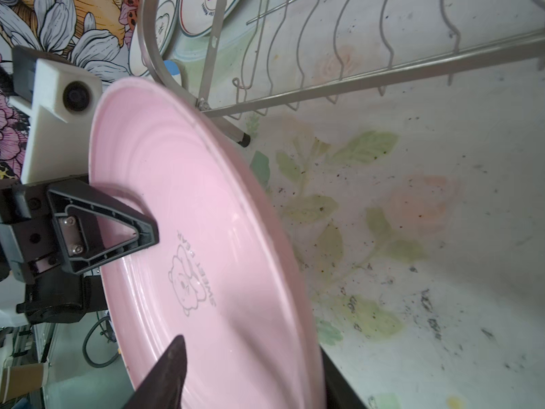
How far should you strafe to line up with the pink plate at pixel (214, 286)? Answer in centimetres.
1.6 centimetres left

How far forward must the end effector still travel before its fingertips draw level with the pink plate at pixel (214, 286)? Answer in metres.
0.030 metres

